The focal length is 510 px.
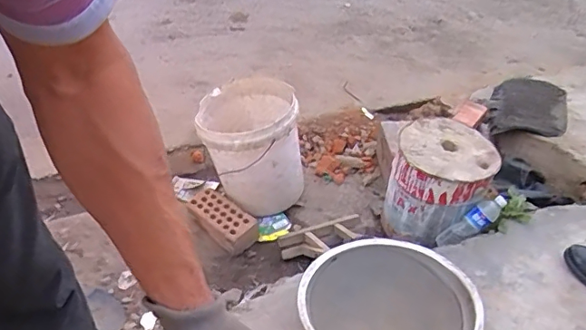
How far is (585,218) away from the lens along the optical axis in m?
1.315

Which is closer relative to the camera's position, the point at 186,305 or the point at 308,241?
the point at 186,305

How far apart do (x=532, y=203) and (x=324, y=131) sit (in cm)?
77.3

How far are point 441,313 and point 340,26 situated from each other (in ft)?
5.600

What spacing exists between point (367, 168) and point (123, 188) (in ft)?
4.683

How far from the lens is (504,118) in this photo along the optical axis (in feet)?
5.838

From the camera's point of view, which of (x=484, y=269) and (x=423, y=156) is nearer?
(x=484, y=269)

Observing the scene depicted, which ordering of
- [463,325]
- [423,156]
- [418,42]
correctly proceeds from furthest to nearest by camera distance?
[418,42], [423,156], [463,325]

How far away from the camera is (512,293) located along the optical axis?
46.70 inches

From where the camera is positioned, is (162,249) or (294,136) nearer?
(162,249)

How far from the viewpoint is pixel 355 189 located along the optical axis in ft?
5.750

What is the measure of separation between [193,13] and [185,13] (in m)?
0.047

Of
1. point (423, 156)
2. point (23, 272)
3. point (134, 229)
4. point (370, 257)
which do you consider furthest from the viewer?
point (423, 156)

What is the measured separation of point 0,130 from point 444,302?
2.937 ft

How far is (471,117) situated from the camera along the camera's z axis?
6.133 ft

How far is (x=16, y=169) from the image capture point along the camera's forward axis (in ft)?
1.957

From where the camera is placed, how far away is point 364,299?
1103 mm

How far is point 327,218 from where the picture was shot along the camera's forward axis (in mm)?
1663

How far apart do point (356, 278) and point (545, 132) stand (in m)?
0.950

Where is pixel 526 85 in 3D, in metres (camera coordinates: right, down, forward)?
(0.851, -0.289, 1.850)

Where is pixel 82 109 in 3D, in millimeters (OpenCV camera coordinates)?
(-167, -44, 401)

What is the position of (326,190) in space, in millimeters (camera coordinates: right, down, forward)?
(115, 90, 1760)

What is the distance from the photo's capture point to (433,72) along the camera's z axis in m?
2.162
